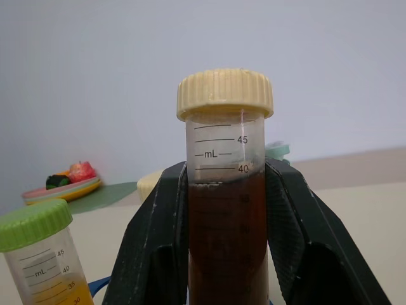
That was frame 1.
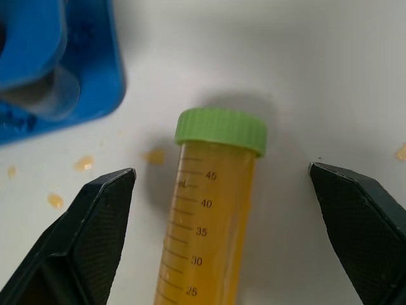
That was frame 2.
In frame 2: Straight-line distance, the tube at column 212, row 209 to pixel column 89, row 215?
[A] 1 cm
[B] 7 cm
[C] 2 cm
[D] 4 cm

[D] 4 cm

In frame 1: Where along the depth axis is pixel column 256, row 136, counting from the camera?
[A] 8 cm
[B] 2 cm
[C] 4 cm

[A] 8 cm

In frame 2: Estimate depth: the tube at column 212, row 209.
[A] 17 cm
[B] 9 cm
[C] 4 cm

[B] 9 cm

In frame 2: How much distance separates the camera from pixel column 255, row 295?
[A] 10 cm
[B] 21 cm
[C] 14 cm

[A] 10 cm

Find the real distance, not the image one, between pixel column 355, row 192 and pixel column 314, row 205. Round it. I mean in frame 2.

3 cm

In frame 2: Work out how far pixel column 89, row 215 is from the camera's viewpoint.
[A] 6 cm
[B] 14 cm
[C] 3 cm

[A] 6 cm

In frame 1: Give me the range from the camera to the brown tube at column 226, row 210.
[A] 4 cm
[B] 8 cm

[B] 8 cm

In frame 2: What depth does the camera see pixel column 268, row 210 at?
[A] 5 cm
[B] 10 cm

[B] 10 cm

